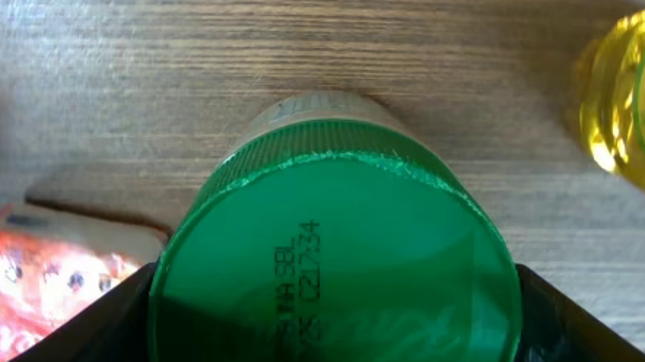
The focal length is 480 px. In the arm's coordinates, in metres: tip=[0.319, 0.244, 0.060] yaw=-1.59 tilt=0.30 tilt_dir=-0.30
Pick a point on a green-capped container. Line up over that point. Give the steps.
Green-capped container: at (337, 269)
Going straight down, the gripper lands at: (337, 288)
Error right in the picture ≈ -0.001 m
Error up in the picture ≈ 0.012 m
Picture right, in the arm's axes = (cos(yaw), sin(yaw)) = (cos(-1.59), sin(-1.59)) = (-0.019, -1.000)
Picture up, in the arm's axes = (-sin(yaw), cos(yaw)) = (1.000, -0.019)
Move = error right · picture right + error up · picture up = -0.001 · (-0.019, -1.000) + 0.012 · (1.000, -0.019) = (0.012, 0.001) m
Target = tip + move = (0.319, 0.244) + (0.012, 0.001) = (0.331, 0.245) m
Length of the move = √(0.012² + 0.001²) = 0.012 m
Lined up before moving (within 0.02 m)? 0.012 < 0.02, so yes
